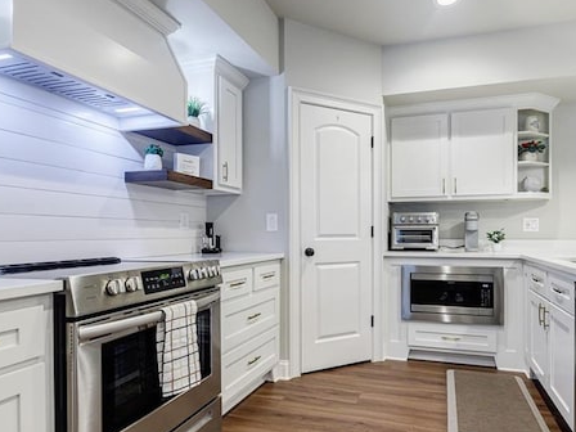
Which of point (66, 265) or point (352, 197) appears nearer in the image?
point (66, 265)

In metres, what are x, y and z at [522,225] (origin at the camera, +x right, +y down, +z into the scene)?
(2.17, 0.09, 3.24)

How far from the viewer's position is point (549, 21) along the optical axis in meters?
2.65

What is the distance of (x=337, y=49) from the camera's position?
3031 mm

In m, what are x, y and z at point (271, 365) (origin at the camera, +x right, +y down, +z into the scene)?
(-0.10, 1.06, 2.63)

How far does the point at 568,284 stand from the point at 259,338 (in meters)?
1.83

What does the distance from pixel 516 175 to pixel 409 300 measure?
55.2 inches

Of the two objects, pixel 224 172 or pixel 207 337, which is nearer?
pixel 207 337

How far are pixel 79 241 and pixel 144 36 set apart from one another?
1.06m

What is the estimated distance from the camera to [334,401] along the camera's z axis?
231 centimetres

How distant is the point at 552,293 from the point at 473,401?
82 cm

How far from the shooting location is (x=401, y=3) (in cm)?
258

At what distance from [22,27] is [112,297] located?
967 millimetres

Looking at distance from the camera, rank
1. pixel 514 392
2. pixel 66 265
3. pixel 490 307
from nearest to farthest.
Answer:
pixel 66 265 < pixel 514 392 < pixel 490 307

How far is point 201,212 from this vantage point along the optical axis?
2976 millimetres

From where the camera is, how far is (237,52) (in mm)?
2534

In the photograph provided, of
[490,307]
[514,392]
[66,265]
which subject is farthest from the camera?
[490,307]

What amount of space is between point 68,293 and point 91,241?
2.96 ft

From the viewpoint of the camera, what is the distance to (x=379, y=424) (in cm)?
199

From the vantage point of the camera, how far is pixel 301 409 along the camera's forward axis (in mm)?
2236

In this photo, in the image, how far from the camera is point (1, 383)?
1.09 meters

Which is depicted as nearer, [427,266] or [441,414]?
[441,414]

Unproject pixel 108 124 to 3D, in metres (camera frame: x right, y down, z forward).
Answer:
(-0.96, -0.49, 2.21)
